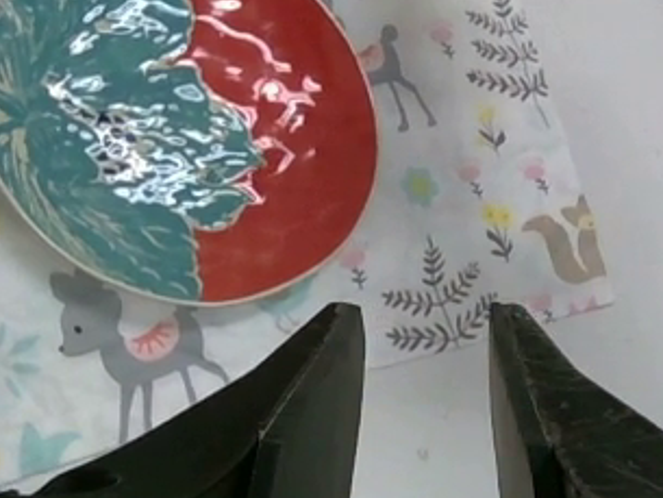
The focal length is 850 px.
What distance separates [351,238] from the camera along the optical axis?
0.501 m

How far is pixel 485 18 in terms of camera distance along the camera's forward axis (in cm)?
59.8

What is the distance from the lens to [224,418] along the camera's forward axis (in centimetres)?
9.5

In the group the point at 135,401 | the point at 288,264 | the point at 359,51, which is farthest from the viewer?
the point at 359,51

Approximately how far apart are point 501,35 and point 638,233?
17.9 centimetres

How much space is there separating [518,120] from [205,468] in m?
0.539

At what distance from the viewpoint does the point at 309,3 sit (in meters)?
0.509

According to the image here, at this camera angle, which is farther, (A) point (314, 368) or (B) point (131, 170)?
(B) point (131, 170)

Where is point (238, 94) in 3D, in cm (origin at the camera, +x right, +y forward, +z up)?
(-5.1, 48.8, 8.7)

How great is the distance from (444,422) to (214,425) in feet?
1.395

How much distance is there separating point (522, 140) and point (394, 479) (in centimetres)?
25.1

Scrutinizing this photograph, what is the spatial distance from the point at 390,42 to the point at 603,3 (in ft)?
0.736

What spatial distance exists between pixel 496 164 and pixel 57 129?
277 mm

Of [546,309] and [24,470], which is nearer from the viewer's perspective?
[24,470]

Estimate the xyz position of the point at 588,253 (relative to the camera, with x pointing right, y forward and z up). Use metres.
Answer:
(0.181, 0.584, -0.003)

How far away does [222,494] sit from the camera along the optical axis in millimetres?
71

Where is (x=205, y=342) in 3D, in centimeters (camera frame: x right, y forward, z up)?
(-6.3, 45.2, -4.8)

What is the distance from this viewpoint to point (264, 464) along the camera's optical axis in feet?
0.273

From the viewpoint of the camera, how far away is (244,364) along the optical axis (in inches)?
18.06

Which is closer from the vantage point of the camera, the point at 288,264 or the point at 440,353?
the point at 288,264

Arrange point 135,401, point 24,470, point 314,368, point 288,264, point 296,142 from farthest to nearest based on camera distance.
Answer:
point 296,142
point 288,264
point 135,401
point 24,470
point 314,368

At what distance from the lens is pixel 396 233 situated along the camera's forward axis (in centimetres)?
51.7

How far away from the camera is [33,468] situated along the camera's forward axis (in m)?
0.405
